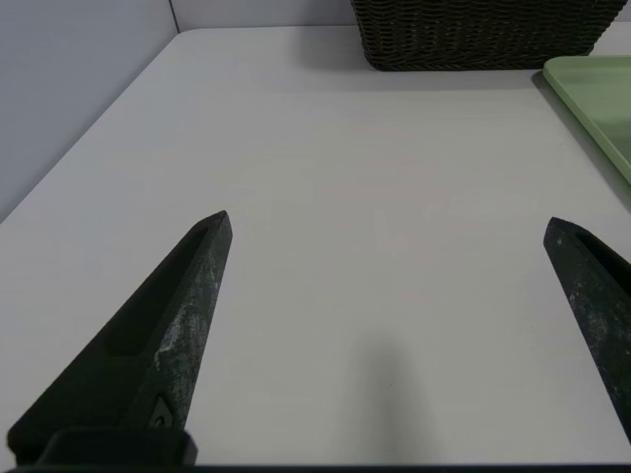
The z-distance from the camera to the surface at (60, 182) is 34 cm.
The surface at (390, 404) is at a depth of 18 cm.
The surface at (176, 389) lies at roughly 9 cm from the camera.
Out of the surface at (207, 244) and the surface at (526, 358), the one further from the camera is the surface at (526, 358).
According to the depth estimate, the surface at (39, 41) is 34 cm from the camera.
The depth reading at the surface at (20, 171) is 32 cm.
